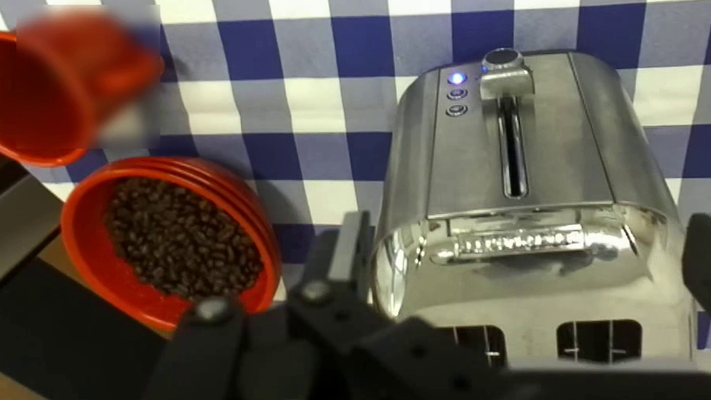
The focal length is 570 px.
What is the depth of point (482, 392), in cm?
8.2
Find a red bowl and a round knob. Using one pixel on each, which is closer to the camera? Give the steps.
Red bowl: pixel (156, 309), depth: about 47.5 cm
Round knob: pixel (500, 59), depth: about 33.6 cm
Comparison: 33.6 < 47.5
Answer: round knob
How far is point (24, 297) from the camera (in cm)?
72.4
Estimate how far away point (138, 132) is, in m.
0.451
